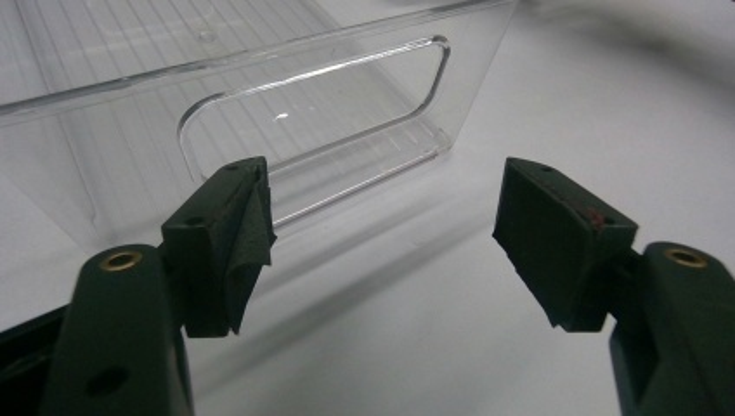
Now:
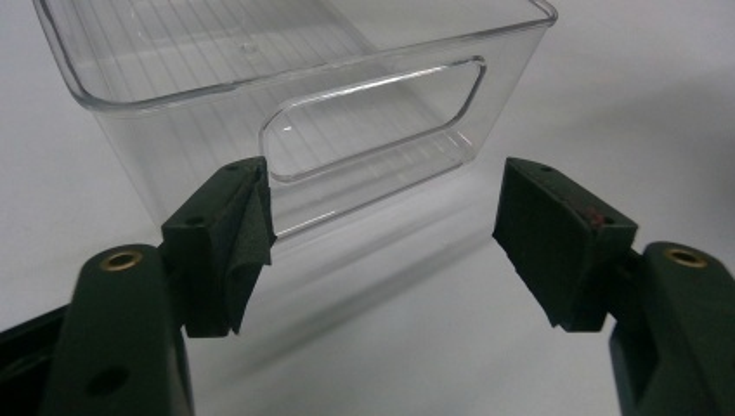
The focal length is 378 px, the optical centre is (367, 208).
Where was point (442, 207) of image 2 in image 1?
[415, 202]
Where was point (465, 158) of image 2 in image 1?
[440, 148]
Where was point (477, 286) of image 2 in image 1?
[451, 288]
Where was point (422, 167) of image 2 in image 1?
[393, 159]
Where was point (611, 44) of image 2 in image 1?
[598, 18]
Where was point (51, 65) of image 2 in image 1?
out of view
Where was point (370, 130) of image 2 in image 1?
[337, 122]
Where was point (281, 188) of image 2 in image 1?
hidden
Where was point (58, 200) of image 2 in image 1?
out of view
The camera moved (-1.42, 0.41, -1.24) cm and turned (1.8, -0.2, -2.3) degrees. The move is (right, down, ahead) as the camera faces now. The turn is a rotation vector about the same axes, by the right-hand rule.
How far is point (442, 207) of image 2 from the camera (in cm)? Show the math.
In image 1: (415, 202)
Lens distortion: small
Corrected for the turn = (415, 202) rotated by (-1.8, 0.2, 2.3) degrees = (416, 216)
Shift in x = 416 - 442 = -26 px
Pixels from centre = 416 - 367 = 49 px
Depth = (focal length * move right - pixels from centre * move ahead) / shift = (378 * (-1.42) - 49 * (-1.24)) / (-26) = (-536.76 - (-60.76)) / (-26) = -476 / (-26) = 18.3 cm
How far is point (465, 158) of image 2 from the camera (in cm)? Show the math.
In image 1: (440, 148)
Lens distortion: small
Corrected for the turn = (440, 148) rotated by (-1.8, 0.2, 2.3) degrees = (443, 163)
Shift in x = 443 - 465 = -22 px
Pixels from centre = 443 - 367 = 76 px
Depth = (focal length * move right - pixels from centre * move ahead) / shift = (378 * (-1.42) - 76 * (-1.24)) / (-22) = (-536.76 - (-94.24)) / (-22) = -442.52 / (-22) = 20.1 cm
